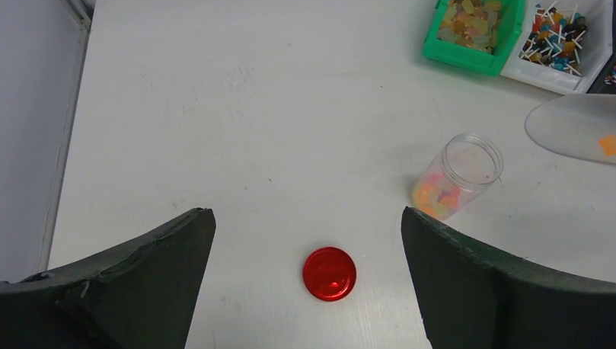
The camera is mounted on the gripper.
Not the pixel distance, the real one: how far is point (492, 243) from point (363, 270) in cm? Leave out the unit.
17.2
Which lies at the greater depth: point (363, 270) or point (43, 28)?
point (43, 28)
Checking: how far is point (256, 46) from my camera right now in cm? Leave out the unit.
57.7
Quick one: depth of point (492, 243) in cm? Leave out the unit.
42.3
